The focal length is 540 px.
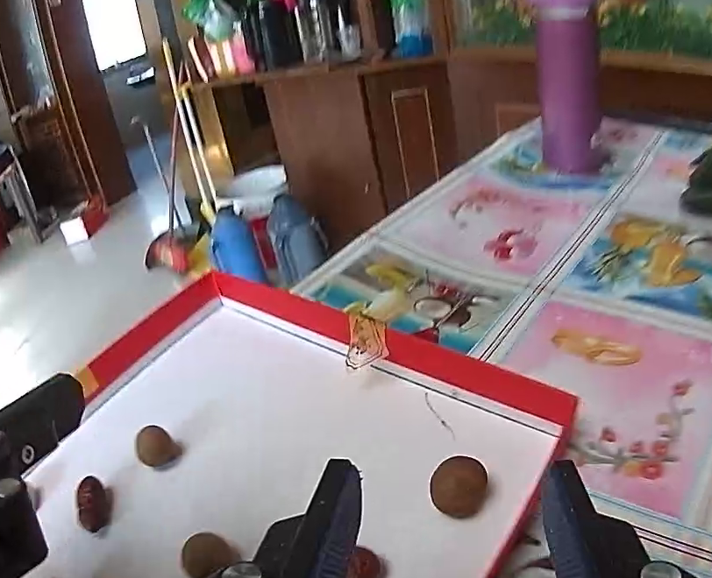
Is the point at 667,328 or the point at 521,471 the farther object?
the point at 667,328

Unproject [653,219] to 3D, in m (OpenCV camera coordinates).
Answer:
(0.244, -0.063, 0.399)

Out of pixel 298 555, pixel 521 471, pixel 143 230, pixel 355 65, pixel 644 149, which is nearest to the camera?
pixel 298 555

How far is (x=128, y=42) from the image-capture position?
4.60 metres

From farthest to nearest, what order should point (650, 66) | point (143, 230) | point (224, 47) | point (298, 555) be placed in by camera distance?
1. point (143, 230)
2. point (224, 47)
3. point (650, 66)
4. point (298, 555)

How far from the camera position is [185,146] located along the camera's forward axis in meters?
2.16

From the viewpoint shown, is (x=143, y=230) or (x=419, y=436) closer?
(x=419, y=436)

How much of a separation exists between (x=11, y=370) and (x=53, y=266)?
1027 millimetres

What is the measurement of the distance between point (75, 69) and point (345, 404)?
3.70 m

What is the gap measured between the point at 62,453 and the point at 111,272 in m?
2.44

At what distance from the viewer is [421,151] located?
156.8 cm

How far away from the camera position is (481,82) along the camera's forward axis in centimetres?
138.7

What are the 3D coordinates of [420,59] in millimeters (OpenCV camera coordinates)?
(159, -646, 1412)

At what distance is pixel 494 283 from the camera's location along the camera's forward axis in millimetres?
368

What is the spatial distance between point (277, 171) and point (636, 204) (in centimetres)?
171.4

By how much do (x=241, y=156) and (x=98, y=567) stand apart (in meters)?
2.08

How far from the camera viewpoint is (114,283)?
238.4cm

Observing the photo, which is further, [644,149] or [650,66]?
[650,66]

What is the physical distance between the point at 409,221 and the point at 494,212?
0.08 metres

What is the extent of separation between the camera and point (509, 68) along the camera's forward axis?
4.281 ft

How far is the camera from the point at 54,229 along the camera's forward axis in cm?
342.4

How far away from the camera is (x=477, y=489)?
0.21m

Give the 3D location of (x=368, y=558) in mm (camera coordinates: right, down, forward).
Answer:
(2, 104, 192)
